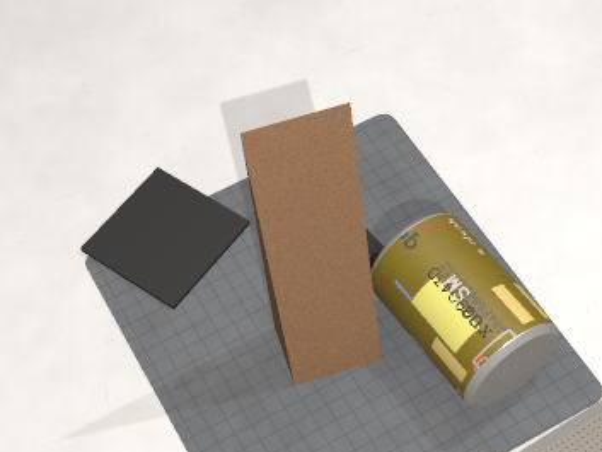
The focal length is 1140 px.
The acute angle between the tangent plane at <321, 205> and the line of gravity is 13°.
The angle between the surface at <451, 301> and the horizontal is 25°.
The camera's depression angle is 55°.
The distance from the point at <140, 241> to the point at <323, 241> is 195 mm.
